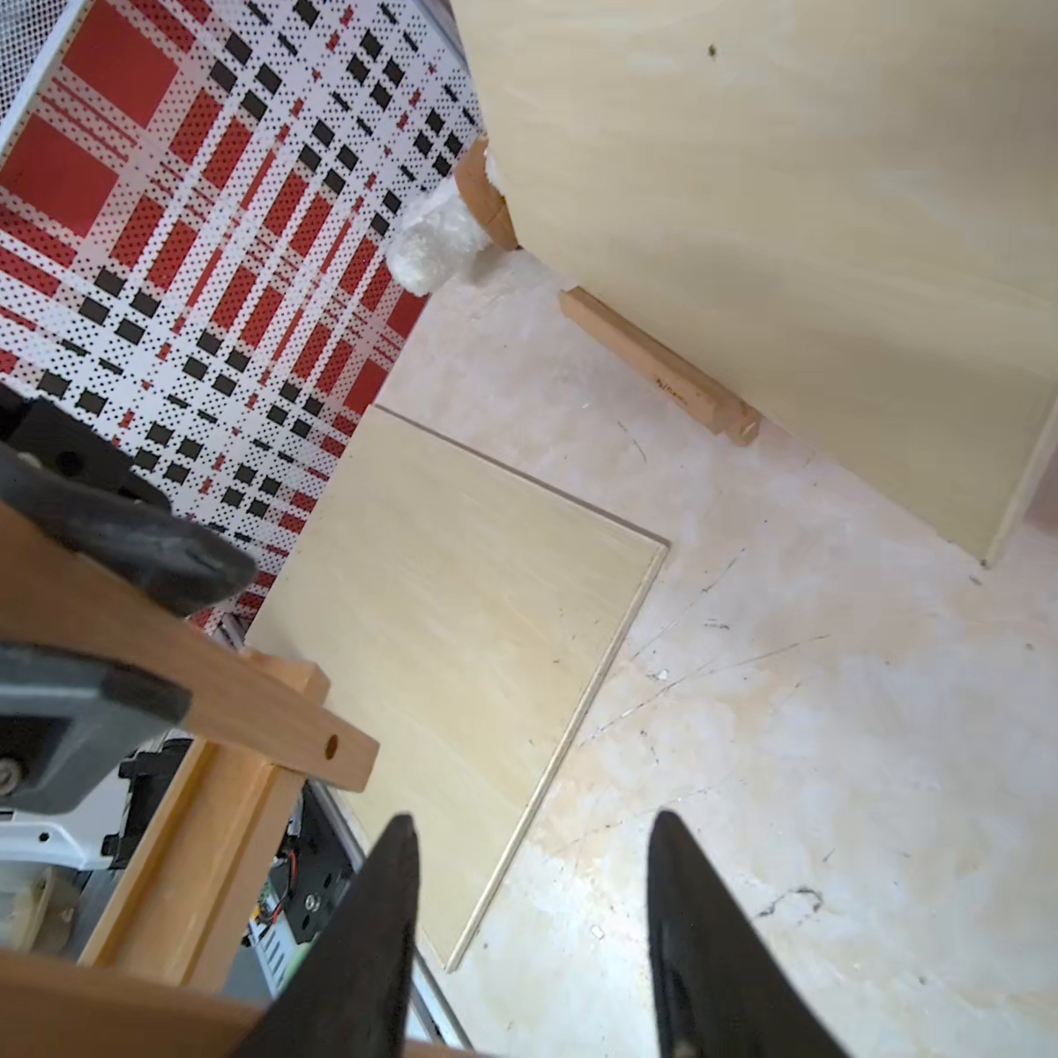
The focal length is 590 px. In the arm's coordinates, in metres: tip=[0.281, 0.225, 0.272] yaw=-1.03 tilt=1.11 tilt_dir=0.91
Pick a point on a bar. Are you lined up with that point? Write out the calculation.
Bar: pixel (255, 697)
Where the gripper would land if it went straight down: (856, 880)
Offset right in the picture ≈ -0.087 m
Offset up in the picture ≈ 0.037 m
Picture right, in the arm's axes = (cos(yaw), sin(yaw)) = (cos(-1.03), sin(-1.03)) = (0.515, -0.857)
Picture up, in the arm's axes = (-sin(yaw), cos(yaw)) = (0.857, 0.515)
Move = offset right * picture right + offset up * picture up = -0.087 * (0.515, -0.857) + 0.037 * (0.857, 0.515) = (-0.013, 0.094) m
Target = tip + move = (0.281, 0.225) + (-0.013, 0.094) = (0.268, 0.319) m
Distance to move = sqrt((-0.013)^2 + 0.094^2) = 0.095 m
Lined up (within 0.02 m)? 0.095 >= 0.02, so no
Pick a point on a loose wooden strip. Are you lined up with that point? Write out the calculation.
Loose wooden strip: pixel (662, 371)
Where the gripper would land if it went straight down: (856, 880)
Offset right in the picture ≈ -0.033 m
Offset up in the picture ≈ 0.267 m
Picture right, in the arm's axes = (cos(yaw), sin(yaw)) = (cos(-1.03), sin(-1.03)) = (0.515, -0.857)
Picture up, in the arm's axes = (-sin(yaw), cos(yaw)) = (0.857, 0.515)
Move = offset right * picture right + offset up * picture up = -0.033 * (0.515, -0.857) + 0.267 * (0.857, 0.515) = (0.212, 0.166) m
Target = tip + move = (0.281, 0.225) + (0.212, 0.166) = (0.493, 0.391) m
Distance to move = sqrt(0.212^2 + 0.166^2) = 0.269 m
Lined up (within 0.02 m)? 0.269 >= 0.02, so no
